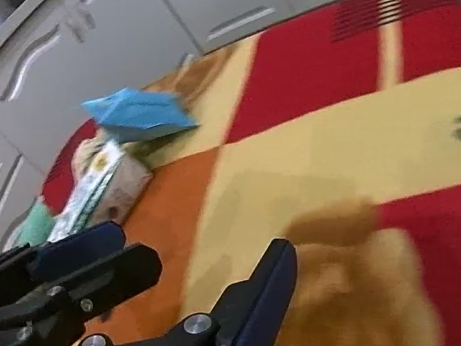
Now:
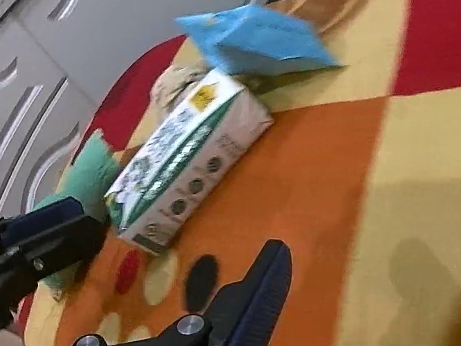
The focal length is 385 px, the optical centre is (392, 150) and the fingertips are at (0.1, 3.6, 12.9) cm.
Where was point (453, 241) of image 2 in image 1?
[249, 252]
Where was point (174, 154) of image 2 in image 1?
[84, 208]
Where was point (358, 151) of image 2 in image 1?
[198, 191]
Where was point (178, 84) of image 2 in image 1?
[88, 154]
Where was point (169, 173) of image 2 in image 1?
[82, 221]
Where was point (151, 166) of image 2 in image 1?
[70, 218]
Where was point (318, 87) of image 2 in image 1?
[181, 145]
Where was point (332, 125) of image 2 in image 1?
[186, 173]
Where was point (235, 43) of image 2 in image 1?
[110, 121]
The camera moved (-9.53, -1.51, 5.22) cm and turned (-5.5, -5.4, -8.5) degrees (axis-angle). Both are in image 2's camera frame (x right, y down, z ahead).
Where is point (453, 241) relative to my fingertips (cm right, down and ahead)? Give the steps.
Same point in image 1: (249, 252)
Lens distortion: too large to triangulate
Estimated depth: about 16.0 cm
Right of the camera = (x - centre x) * depth / focal length = (453 - 392) * 16.0 / 385 = 2.5 cm
Down from the camera = (y - centre y) * depth / focal length = (241 - 150) * 16.0 / 385 = 3.8 cm
Offset = (right, down, depth) - fingertips = (2.5, 3.8, 16.0) - (0.1, 3.6, 12.9) = (2.4, 0.2, 3.1) cm
Is that point where the fingertips would close? no
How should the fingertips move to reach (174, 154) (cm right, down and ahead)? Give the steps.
Same point in image 1: (84, 208)
Lens distortion: too large to triangulate
Estimated depth: about 19.9 cm
Right of the camera: about -12.7 cm
Down from the camera: about 0.3 cm
Offset = (right, down, depth) - fingertips = (-12.7, 0.3, 19.9) - (0.1, 3.6, 12.9) = (-12.8, -3.3, 7.0) cm
Is that point where the fingertips would close? no
